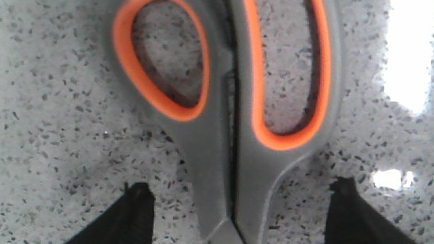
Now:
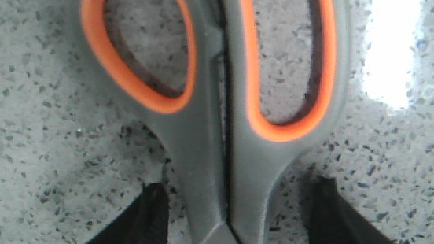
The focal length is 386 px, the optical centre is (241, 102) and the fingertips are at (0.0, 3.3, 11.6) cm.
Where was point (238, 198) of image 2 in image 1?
[242, 199]
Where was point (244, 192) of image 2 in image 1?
[247, 193]
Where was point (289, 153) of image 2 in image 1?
[288, 160]
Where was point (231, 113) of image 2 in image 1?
[238, 123]
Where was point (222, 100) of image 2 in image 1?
[231, 111]
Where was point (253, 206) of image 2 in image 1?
[255, 206]
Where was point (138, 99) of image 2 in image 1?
[157, 107]
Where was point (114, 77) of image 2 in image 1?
[137, 87]
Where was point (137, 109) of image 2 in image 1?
[156, 115]
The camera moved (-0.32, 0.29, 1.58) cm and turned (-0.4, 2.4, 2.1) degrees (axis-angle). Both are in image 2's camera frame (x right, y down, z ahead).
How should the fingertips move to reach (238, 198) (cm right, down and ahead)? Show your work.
Match in image 1: (242, 199)
Lens distortion: small
With the camera's turn undone = (242, 199) rotated by (0.4, -2.4, -2.1) degrees = (229, 196)
Parallax in x = 229 − 238 = -9 px, too small to triangulate
Depth by eye ≈ 11.7 cm
Right of the camera = (x − centre x) × depth / focal length = (238 − 241) × 11.7 / 386 = -0.1 cm
Down from the camera = (y − centre y) × depth / focal length = (198 − 102) × 11.7 / 386 = 2.9 cm
Offset = (right, down, depth) − fingertips = (-0.1, 2.9, 11.7) − (0.0, 3.3, 11.6) = (-0.1, -0.4, 0.1) cm
Between the fingers? yes
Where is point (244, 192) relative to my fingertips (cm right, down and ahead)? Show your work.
Match in image 1: (247, 193)
Lens distortion: small
With the camera's turn undone = (247, 193) rotated by (0.4, -2.4, -2.1) degrees = (234, 190)
Parallax in x = 234 − 244 = -10 px
Pixels from centre = 234 − 241 = -7 px
Depth = (focal length × move right − pixels from centre × move ahead) / parallax = (386 × (-0.32) − (-7) × 1.58) / (-10) = (-123.52 − (-11.06)) / (-10) = -112.46 / (-10) = 11.2 cm
Right of the camera = (x − centre x) × depth / focal length = (244 − 241) × 11.2 / 386 = 0.1 cm
Down from the camera = (y − centre y) × depth / focal length = (192 − 102) × 11.2 / 386 = 2.6 cm
Offset = (right, down, depth) − fingertips = (0.1, 2.6, 11.2) − (0.0, 3.3, 11.6) = (0.1, -0.7, -0.4) cm
Between the fingers? yes
